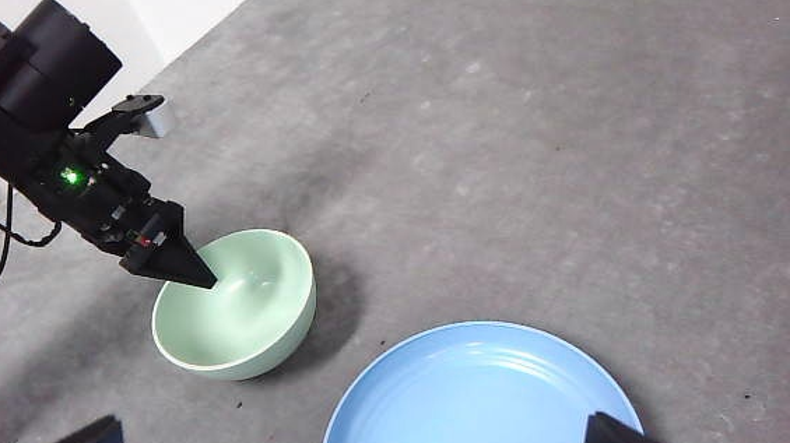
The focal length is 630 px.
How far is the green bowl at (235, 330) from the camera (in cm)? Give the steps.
Physical size ≈ 13.4 cm
Opposite edges: (181, 365), (301, 245)
Size in pixels = √((301 − 181)² + (365 − 245)²) = 170 px
Depth = focal length × physical size / size in pixels = 630 × 13.4 / 170 = 49.7 cm
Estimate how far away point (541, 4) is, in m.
0.703
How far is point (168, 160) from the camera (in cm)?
73.3
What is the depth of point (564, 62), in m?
0.633
